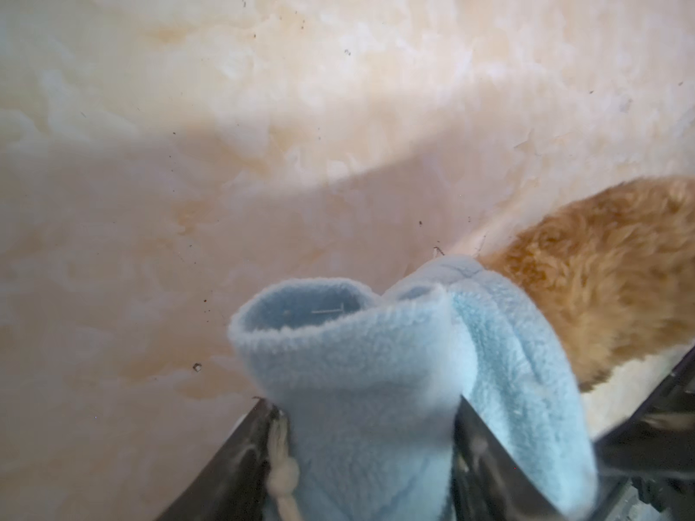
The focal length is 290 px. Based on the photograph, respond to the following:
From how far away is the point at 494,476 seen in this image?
64mm

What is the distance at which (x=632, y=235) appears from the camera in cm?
10.6

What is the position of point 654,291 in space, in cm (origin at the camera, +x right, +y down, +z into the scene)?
(11.4, 1.1, 10.4)

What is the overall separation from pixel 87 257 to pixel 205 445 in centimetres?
9.2

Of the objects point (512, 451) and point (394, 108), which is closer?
point (512, 451)

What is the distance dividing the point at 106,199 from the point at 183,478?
11.9 centimetres

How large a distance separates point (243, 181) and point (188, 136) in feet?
0.093

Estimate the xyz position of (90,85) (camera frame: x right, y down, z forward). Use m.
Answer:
(-0.101, -0.064, 0.115)

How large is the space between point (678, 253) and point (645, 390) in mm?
327

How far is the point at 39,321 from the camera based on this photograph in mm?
115

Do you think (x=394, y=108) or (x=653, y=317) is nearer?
(x=653, y=317)

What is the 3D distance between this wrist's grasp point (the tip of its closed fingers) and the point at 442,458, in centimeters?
2.9

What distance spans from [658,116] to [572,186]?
17.9 cm

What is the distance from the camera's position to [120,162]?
0.121 meters

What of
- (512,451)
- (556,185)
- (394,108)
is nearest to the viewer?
(512,451)

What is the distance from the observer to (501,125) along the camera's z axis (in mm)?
205

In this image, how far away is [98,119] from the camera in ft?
0.384

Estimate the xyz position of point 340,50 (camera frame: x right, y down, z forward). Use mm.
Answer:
(-3, -107, 154)

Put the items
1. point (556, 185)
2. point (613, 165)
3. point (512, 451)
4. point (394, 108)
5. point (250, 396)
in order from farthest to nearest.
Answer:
point (613, 165)
point (556, 185)
point (394, 108)
point (250, 396)
point (512, 451)

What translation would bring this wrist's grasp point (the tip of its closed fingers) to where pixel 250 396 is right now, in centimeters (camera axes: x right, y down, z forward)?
(-5.0, 1.5, 5.1)

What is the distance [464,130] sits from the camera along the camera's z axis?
0.191m

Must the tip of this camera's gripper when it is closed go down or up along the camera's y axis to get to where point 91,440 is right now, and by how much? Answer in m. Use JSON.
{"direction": "down", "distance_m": 0.021}

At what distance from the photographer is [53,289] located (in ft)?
0.380

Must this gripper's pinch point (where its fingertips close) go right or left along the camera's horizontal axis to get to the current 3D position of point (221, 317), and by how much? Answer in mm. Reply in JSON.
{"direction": "left", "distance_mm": 61}

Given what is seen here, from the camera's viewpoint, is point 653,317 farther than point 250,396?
No

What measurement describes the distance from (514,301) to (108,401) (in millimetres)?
161

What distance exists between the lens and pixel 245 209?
0.461ft
